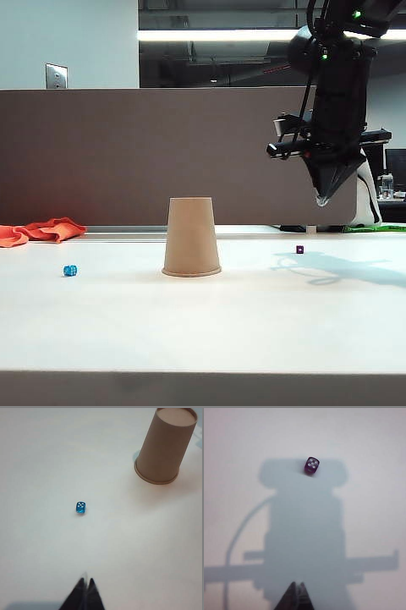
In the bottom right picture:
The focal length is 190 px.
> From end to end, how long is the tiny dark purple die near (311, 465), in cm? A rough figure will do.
Approximately 2 centimetres.
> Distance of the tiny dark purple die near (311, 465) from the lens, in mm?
Approximately 189 millimetres.
